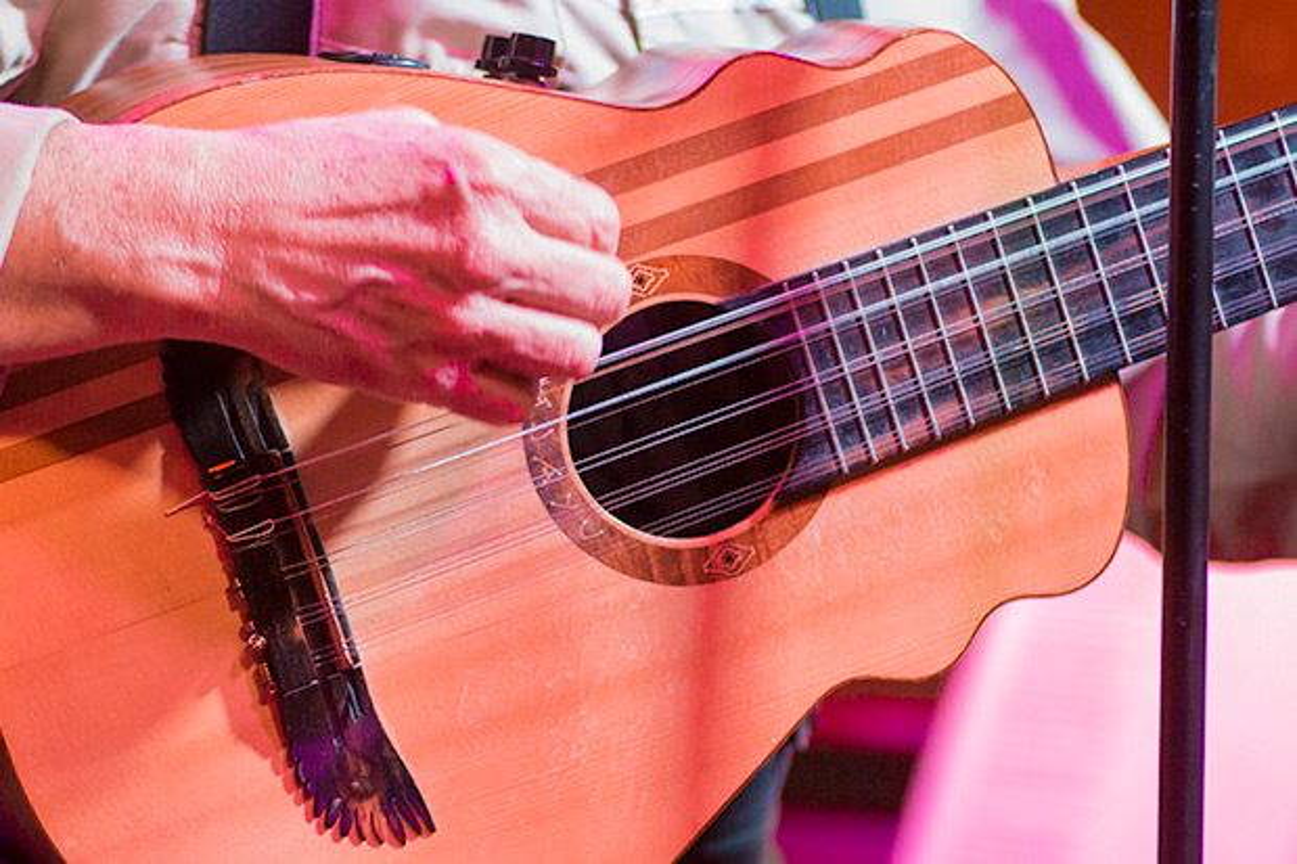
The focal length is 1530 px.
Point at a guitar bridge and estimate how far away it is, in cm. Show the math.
Position in the image: (289, 599)
Opposite edges: (197, 344), (381, 842)
Size in pixels = sqrt((381 - 197)^2 + (842 - 344)^2) = 531 px
True size: about 14.7 cm
Depth = focal length * true size / size in pixels = 1530 * 14.7 / 531 = 42.4 cm
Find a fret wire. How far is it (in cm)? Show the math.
Position in the image: (846, 369)
Opposite edges: (816, 270), (871, 461)
Size in pixels = sqrt((871 - 816)^2 + (461 - 270)^2) = 199 px
True size: about 6.1 cm
Depth = focal length * true size / size in pixels = 1530 * 6.1 / 199 = 46.9 cm
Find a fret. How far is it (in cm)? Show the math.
Position in the image: (812, 360)
Opposite edges: (791, 281), (842, 471)
Size in pixels = sqrt((842 - 791)^2 + (471 - 281)^2) = 197 px
True size: about 6.0 cm
Depth = focal length * true size / size in pixels = 1530 * 6.0 / 197 = 46.6 cm
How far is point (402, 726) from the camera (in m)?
0.439
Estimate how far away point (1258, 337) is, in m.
0.601
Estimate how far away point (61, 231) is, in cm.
37.9
